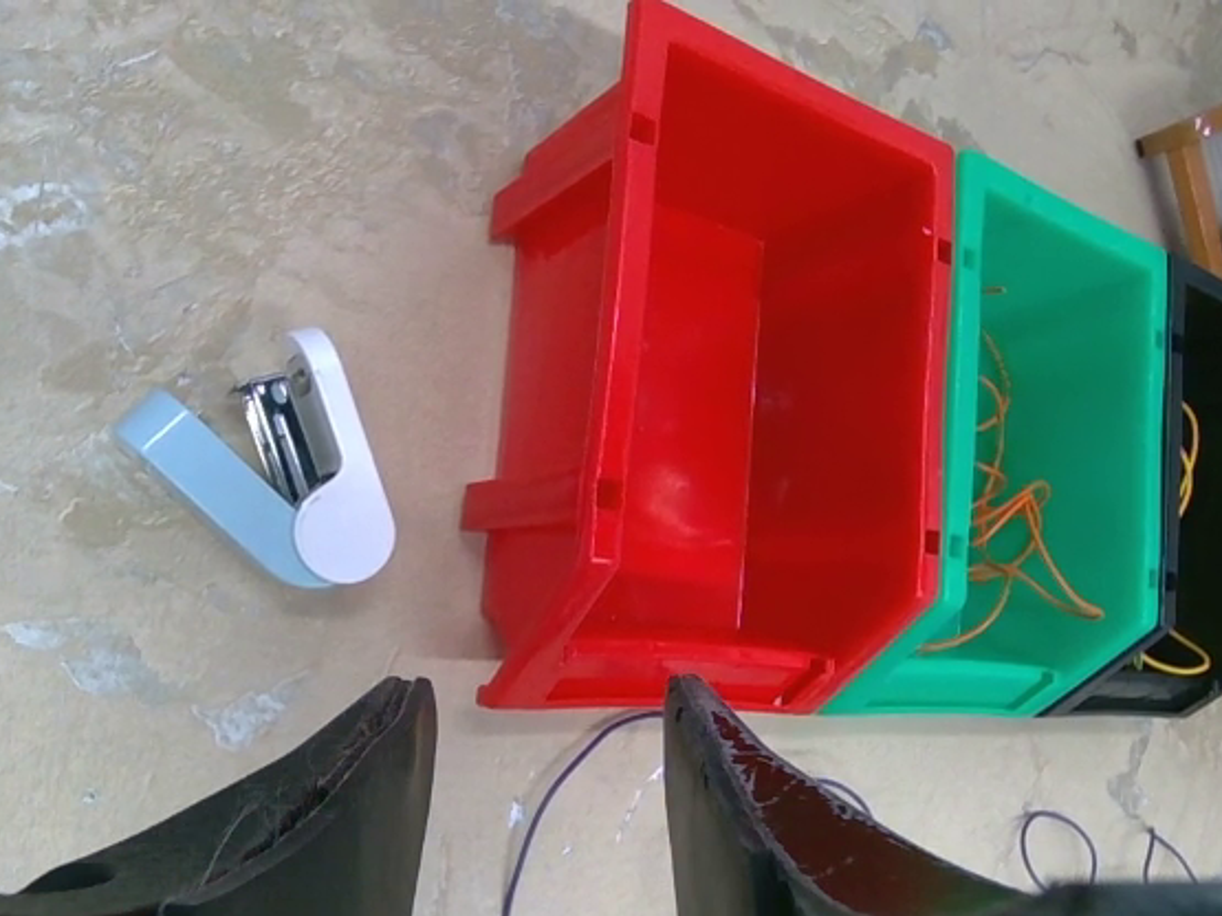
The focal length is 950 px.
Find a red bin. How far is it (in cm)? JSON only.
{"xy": [707, 500], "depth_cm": 33.3}
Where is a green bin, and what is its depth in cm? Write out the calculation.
Pixel: (1057, 280)
Endpoints: (980, 715), (1100, 220)
Size in the image = √((1100 - 980)² + (715 - 220)²) = 509 px
Physical size ≈ 18.3 cm
Depth = focal length · physical size / size in the image = 950 · 18.3 / 509 = 34.2 cm
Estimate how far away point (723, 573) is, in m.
0.335
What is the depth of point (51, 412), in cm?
22.9
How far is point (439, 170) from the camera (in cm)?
28.4
